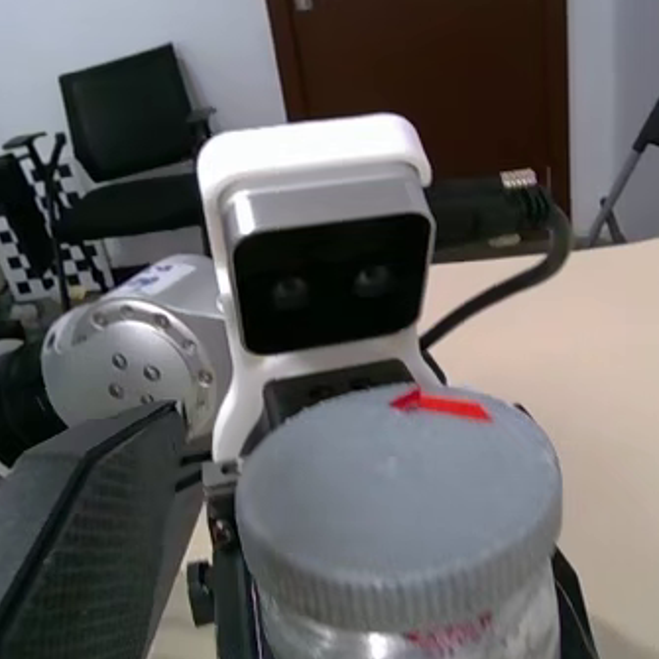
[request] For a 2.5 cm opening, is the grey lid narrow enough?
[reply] Nope
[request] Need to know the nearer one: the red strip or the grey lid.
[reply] grey lid
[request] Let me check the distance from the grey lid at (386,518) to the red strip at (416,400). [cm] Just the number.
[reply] 3.0
